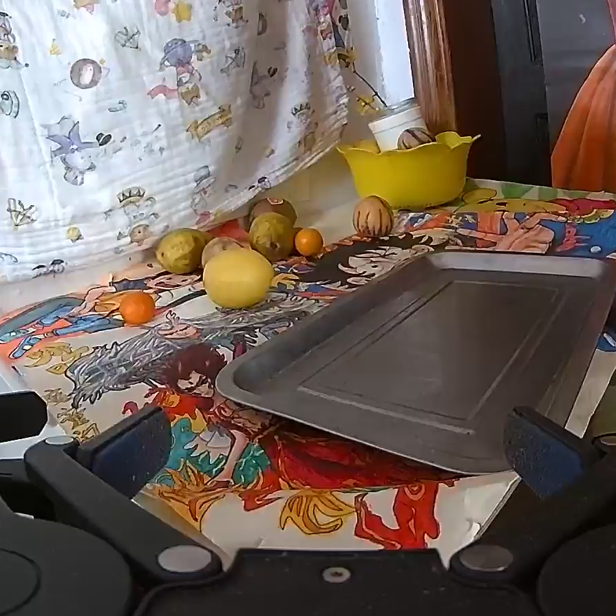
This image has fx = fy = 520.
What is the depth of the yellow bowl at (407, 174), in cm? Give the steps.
Actual span ≈ 16.9 cm
Opposite edges: (353, 180), (467, 167)
Span in pixels = √((467 - 353)² + (180 - 167)²) = 115 px
Depth = focal length · actual span / span in pixels = 520 · 16.9 / 115 = 76.4 cm
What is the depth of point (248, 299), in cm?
44.3
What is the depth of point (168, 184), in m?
0.57
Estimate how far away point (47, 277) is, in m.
0.51
